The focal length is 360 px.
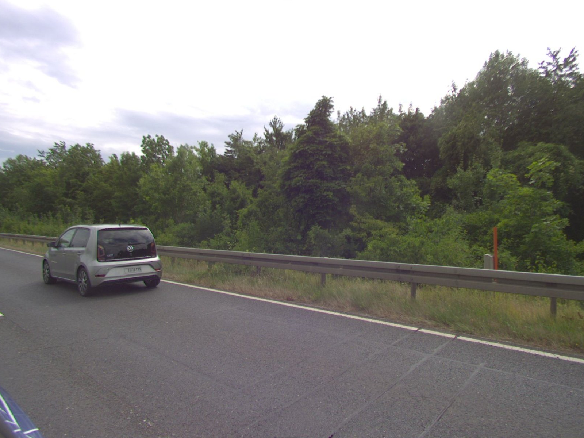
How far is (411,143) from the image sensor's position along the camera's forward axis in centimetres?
2436

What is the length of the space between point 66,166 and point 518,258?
46196mm

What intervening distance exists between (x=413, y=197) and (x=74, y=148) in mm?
43655

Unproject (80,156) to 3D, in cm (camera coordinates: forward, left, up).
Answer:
(4351, 2532, 734)

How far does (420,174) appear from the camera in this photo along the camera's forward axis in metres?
25.3

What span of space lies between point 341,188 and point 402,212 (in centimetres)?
221

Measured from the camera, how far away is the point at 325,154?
1217cm

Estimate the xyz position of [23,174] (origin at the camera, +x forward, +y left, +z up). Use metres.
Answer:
(54.85, 40.54, 6.57)

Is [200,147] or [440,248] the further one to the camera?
[200,147]

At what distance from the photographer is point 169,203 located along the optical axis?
18.0 m

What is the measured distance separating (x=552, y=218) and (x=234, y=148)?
27041 millimetres

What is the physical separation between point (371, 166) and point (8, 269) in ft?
40.6

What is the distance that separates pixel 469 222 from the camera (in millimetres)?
11981

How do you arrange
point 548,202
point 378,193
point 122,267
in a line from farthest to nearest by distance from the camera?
point 378,193 → point 548,202 → point 122,267

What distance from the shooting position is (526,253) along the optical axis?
10063 mm

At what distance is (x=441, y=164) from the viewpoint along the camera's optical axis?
26.0 m

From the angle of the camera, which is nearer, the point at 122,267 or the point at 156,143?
the point at 122,267

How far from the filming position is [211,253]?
31.4ft

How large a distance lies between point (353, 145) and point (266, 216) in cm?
533

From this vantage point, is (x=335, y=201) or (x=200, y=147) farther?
(x=200, y=147)

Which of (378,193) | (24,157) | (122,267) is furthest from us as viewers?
(24,157)

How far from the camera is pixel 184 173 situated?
18950mm

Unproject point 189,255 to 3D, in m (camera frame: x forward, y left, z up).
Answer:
(7.25, 2.04, -0.71)
